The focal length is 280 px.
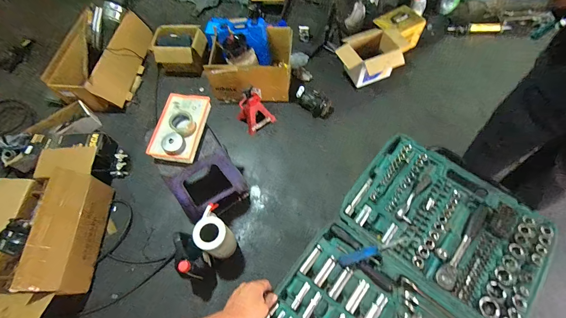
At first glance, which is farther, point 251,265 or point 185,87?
point 185,87

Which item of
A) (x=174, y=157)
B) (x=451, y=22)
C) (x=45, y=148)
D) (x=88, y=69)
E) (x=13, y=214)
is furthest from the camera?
(x=451, y=22)

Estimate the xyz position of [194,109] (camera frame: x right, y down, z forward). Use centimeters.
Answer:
(-39.7, -22.4, 125.9)

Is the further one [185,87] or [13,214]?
[185,87]

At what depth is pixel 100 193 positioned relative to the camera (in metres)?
1.555

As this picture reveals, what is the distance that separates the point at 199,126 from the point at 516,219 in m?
1.125

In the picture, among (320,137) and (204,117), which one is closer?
(204,117)

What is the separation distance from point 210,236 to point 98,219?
717 mm

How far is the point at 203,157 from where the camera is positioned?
1195 mm

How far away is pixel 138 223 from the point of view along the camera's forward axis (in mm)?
1564

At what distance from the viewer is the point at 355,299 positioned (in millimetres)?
653

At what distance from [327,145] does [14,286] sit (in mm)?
1630

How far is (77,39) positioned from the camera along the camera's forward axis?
5.869 feet

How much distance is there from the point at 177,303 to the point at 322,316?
1.016 metres

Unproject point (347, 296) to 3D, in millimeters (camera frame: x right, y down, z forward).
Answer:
(152, 324, 658)

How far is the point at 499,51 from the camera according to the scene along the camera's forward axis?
1875mm

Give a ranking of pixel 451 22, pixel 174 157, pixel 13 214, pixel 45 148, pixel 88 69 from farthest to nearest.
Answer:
pixel 451 22 → pixel 88 69 → pixel 45 148 → pixel 13 214 → pixel 174 157

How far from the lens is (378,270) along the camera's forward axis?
0.690 metres

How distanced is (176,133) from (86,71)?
1077 mm

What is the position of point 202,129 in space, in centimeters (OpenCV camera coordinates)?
(-35.5, -12.9, 123.0)

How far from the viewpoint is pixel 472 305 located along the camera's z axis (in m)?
0.645

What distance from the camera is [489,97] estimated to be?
1.994 m

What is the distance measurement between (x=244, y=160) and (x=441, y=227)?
4.023 ft
